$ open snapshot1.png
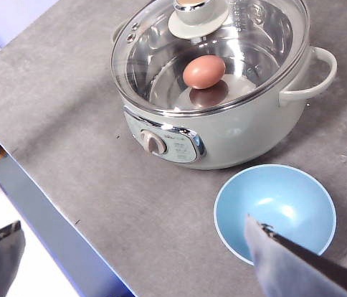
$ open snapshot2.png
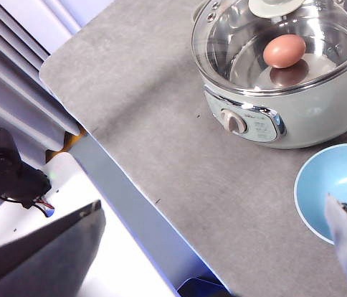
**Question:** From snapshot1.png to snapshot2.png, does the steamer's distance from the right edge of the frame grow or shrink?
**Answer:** Shrink.

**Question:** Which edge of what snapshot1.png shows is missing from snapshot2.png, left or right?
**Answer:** Right.

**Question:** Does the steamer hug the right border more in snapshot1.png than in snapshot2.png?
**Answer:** No.

